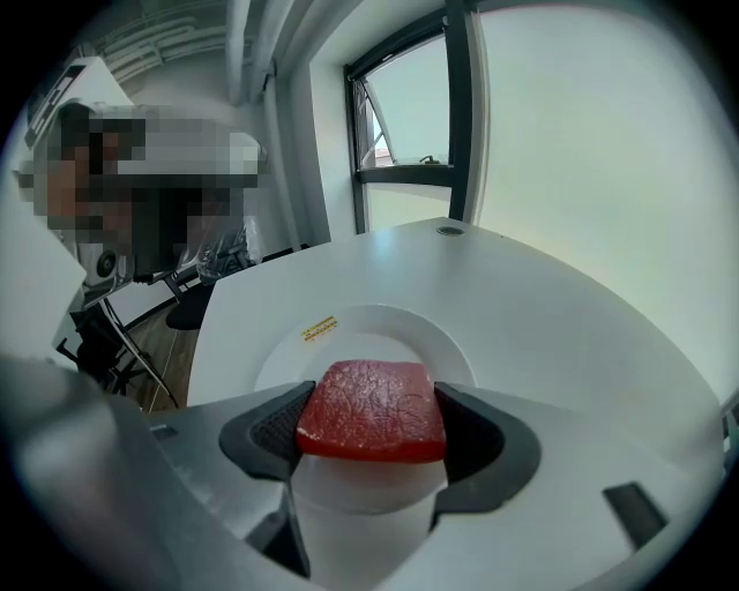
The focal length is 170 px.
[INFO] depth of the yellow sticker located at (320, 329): 15.6 cm.
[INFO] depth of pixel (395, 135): 101.9 cm.
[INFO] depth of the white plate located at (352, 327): 15.8 cm.
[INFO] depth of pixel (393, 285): 21.8 cm.
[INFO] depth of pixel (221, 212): 93.4 cm.
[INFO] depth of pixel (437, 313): 17.5 cm.
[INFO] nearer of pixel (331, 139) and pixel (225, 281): Pixel (225, 281).
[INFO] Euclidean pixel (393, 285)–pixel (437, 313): 6.7 cm.
